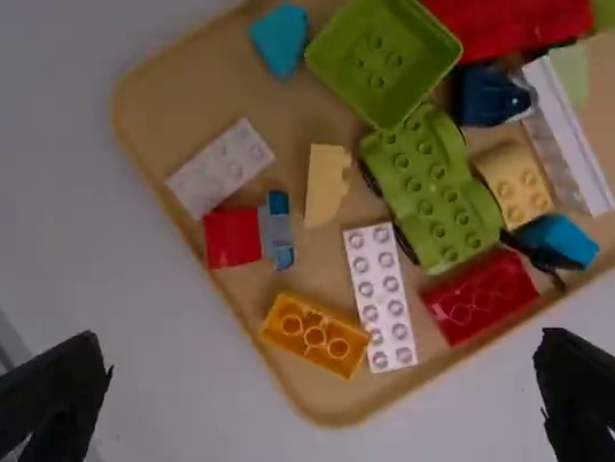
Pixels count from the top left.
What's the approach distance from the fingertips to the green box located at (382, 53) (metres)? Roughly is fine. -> 0.20m
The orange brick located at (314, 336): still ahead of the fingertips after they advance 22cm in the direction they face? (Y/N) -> N
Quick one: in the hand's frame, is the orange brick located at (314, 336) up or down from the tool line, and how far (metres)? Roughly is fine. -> 0.13m down
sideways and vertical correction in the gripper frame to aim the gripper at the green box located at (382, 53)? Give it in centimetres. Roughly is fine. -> 4cm to the right; 3cm up
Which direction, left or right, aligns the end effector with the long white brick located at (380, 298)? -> right
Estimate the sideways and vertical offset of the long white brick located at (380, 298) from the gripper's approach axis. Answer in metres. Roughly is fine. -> 0.04m to the right; 0.11m down
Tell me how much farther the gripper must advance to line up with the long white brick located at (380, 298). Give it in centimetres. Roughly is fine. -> 16cm
